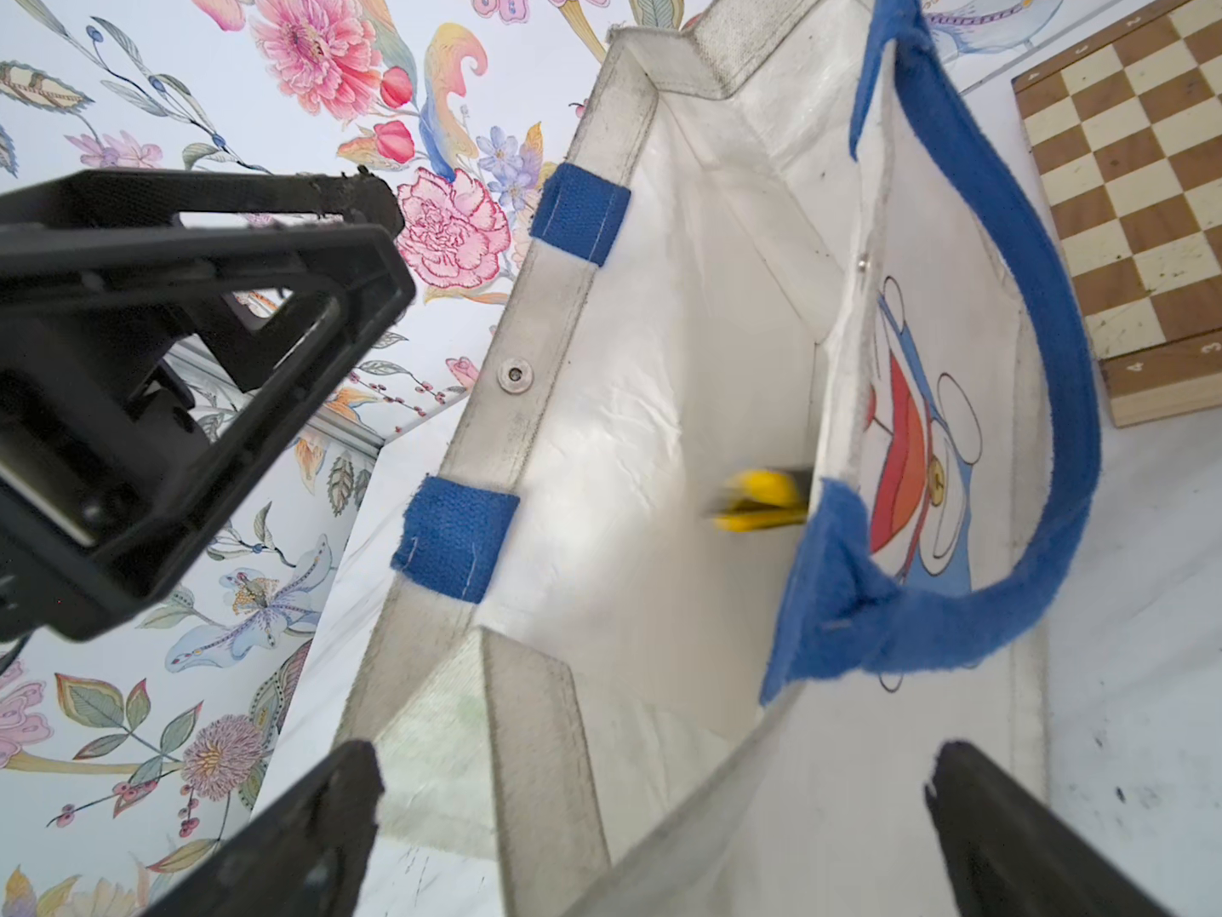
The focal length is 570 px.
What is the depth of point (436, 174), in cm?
58.9
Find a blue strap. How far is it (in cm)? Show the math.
Location: (582, 203)
Endpoints: (542, 196), (619, 228)
Apparent size = √((619 - 542)² + (228 - 196)²) = 83 px
Real size ≈ 3.8 cm
Distance = focal length · real size / apparent size = 570 · 3.8 / 83 = 26.1 cm
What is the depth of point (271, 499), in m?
0.841
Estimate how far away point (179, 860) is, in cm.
66.2
